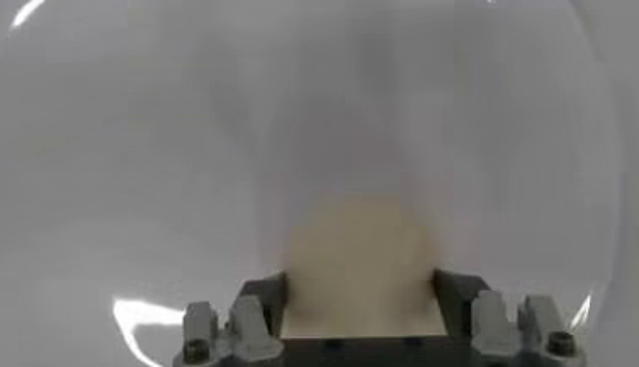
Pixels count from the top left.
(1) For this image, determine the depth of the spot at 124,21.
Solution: About 261 millimeters
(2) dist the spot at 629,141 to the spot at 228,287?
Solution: About 215 millimeters
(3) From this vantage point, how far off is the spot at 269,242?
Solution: About 267 millimeters
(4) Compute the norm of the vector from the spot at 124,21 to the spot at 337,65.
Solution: About 100 millimeters
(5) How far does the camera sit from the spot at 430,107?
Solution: About 272 millimeters
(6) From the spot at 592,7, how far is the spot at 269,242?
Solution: About 205 millimeters
